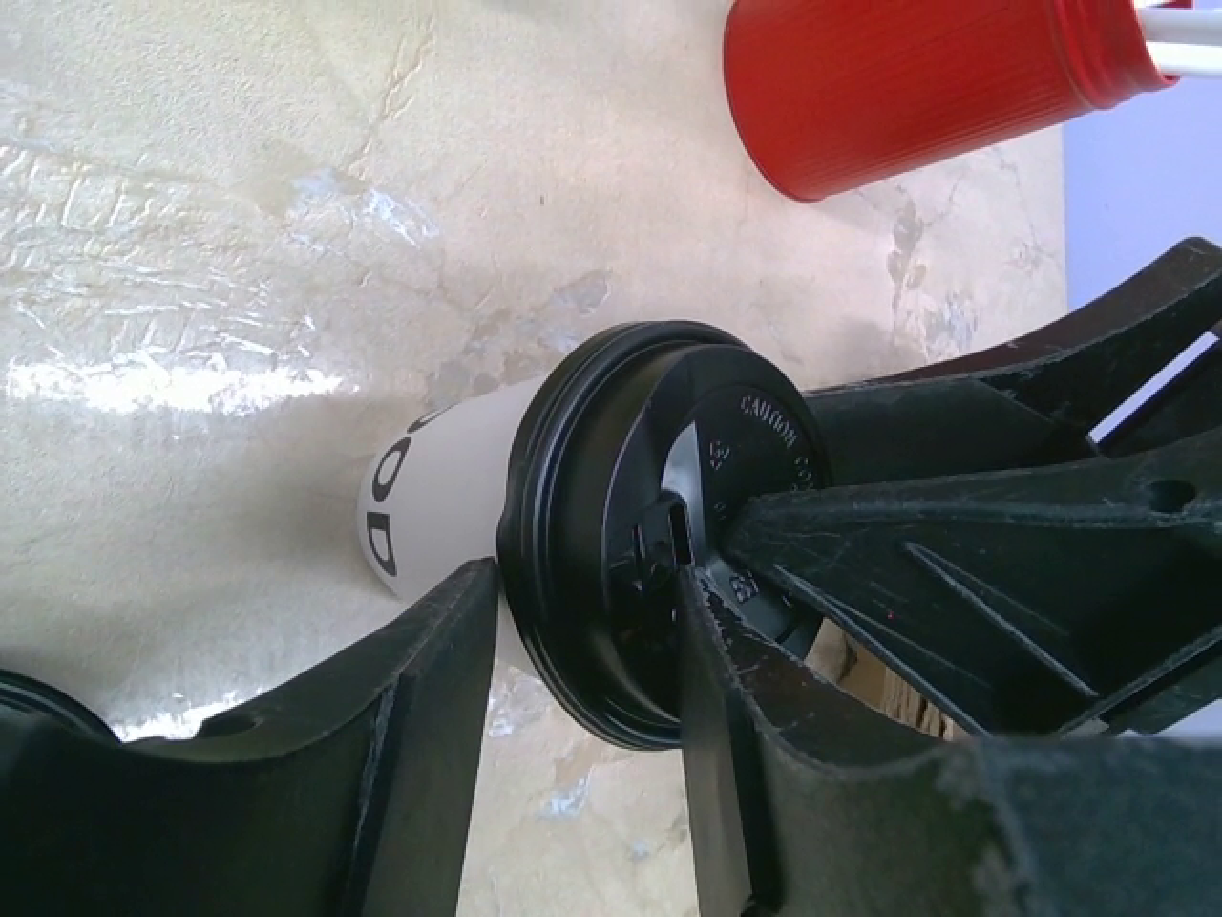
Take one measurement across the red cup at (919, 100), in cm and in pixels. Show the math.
Physical span ≈ 15.3 cm
Edge pixels: (730, 100), (1123, 100)
Span in pixels = 1123 − 730 = 393 px
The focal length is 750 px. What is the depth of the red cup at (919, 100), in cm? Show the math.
Distance from the camera = focal length × physical span / span in pixels = 750 × 15.3 / 393 = 29.2 cm
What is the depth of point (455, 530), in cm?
16.4
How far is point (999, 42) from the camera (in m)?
0.26
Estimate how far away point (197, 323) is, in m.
0.20
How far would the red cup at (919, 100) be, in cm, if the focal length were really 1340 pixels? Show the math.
Distance from the camera = focal length × physical span / span in pixels = 1340 × 15.3 / 393 = 52.2 cm
